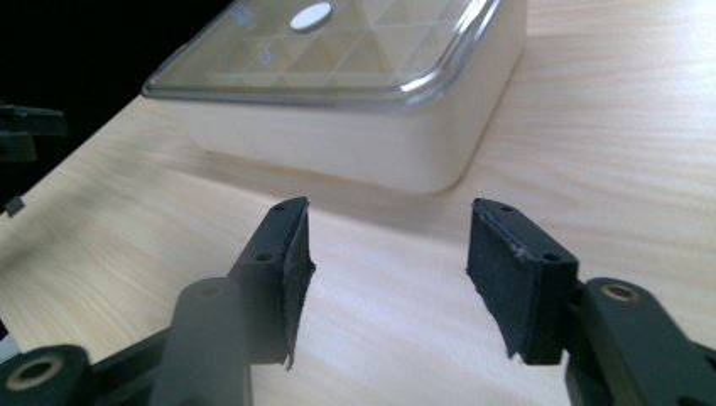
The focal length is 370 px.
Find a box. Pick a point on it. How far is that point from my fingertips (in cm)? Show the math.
Where the fingertips would meet: pixel (386, 224), depth ~ 11.2 cm
Box: pixel (363, 127), depth ~ 20.3 cm
Ahead = object depth - fingertip depth = 20.3 - 11.2 = 9.1 cm
Right of the fingertips ~ -0.5 cm
Down from the fingertips ~ -4.8 cm
Straight-line distance = sqrt(ahead**2 + right**2 + down**2) = sqrt(9.1**2 + (-0.5)**2 + (-4.8)**2) = 10.3 cm
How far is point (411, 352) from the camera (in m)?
0.181
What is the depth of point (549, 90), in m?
0.261
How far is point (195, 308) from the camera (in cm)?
6.4
